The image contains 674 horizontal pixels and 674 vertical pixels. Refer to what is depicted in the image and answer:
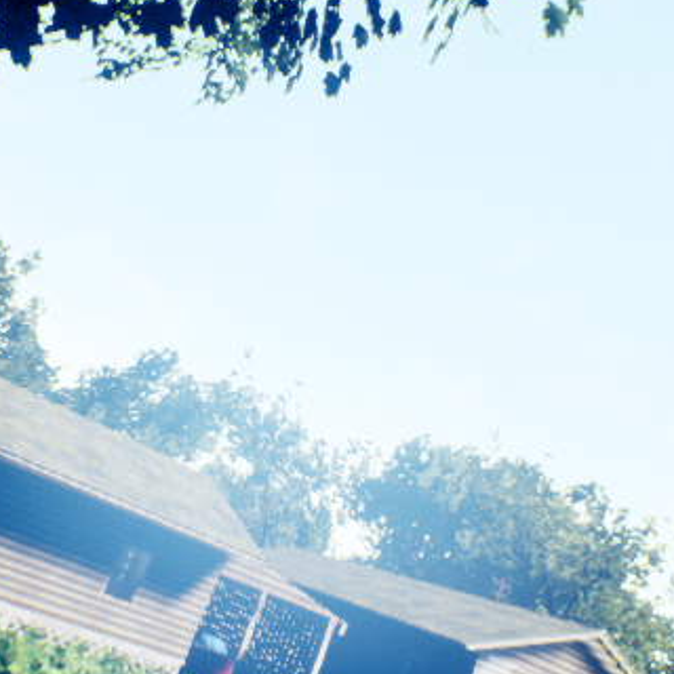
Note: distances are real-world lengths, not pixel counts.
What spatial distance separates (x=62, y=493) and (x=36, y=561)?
180 cm

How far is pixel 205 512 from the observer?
20214mm

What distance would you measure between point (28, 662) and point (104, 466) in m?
11.1

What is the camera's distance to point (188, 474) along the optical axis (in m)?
23.6

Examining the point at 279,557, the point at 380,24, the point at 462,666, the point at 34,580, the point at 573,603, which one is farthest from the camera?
the point at 573,603

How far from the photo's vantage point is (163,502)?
18.8m

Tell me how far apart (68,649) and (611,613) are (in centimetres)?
7843

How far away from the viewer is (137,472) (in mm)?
20198

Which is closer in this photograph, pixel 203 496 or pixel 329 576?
pixel 203 496

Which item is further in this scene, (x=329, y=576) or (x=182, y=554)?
(x=329, y=576)

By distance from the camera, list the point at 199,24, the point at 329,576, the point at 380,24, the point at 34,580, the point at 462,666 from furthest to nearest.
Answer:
1. the point at 329,576
2. the point at 462,666
3. the point at 34,580
4. the point at 199,24
5. the point at 380,24

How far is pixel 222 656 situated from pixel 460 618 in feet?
28.3

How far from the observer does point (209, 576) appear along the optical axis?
1946cm

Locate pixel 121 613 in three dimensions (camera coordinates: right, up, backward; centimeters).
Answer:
(-596, -768, -1791)

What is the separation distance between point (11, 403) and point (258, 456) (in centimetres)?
4644

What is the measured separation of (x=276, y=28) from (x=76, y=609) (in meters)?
15.7

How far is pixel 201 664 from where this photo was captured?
22207 millimetres

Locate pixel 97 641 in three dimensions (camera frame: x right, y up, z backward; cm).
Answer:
(-650, -830, -1757)

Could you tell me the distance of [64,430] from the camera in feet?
65.7

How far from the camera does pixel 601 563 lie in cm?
7745

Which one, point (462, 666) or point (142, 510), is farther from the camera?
point (462, 666)

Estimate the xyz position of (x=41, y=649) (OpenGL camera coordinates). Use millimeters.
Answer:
(-3759, -3987, -8183)

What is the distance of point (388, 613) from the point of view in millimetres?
23753
